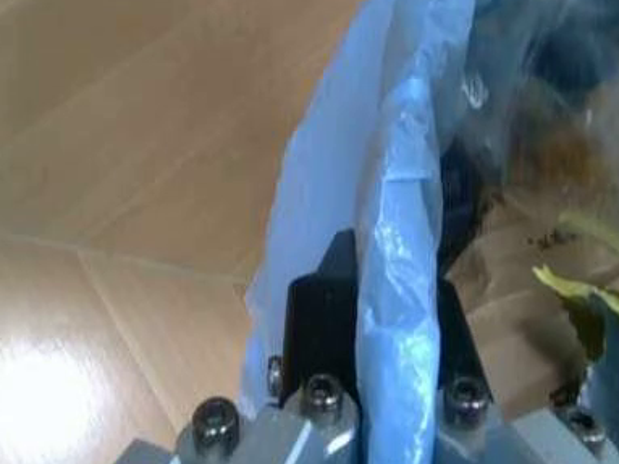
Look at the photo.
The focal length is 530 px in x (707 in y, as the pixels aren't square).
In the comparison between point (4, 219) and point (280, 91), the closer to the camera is point (4, 219).
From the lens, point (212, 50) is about 80.7 cm away.
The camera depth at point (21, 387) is 64.2 cm.
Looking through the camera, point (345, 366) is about 9.7 cm away.
